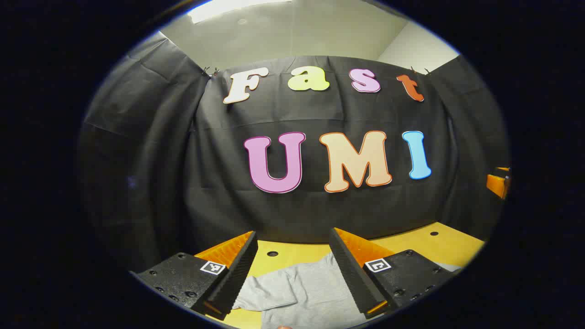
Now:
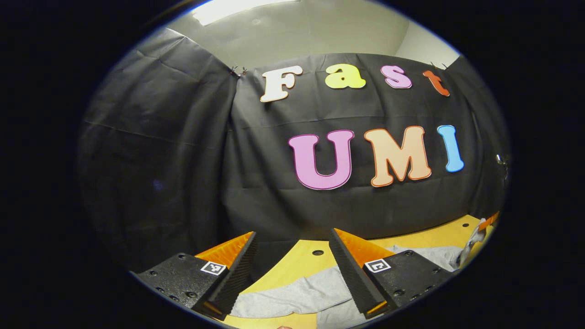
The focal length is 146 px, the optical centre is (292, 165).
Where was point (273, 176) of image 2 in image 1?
[229, 177]
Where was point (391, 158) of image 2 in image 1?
[348, 163]
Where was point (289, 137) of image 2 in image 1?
[245, 139]
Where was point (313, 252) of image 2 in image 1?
[268, 253]
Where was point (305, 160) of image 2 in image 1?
[258, 162]
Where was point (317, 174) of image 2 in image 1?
[269, 177]
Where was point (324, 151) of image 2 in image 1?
[276, 154]
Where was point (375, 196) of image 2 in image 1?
[330, 202]
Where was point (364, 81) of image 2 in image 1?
[327, 84]
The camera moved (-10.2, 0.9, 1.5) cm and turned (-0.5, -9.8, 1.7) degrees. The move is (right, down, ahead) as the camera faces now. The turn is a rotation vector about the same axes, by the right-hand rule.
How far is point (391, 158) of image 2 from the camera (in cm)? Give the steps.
Same point in image 1: (348, 163)
Lens distortion: too large to triangulate
Depth by eye ≈ 55.9 cm
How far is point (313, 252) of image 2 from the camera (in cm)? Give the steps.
Same point in image 1: (268, 253)
Lens distortion: too large to triangulate
Depth by eye ≈ 55.2 cm
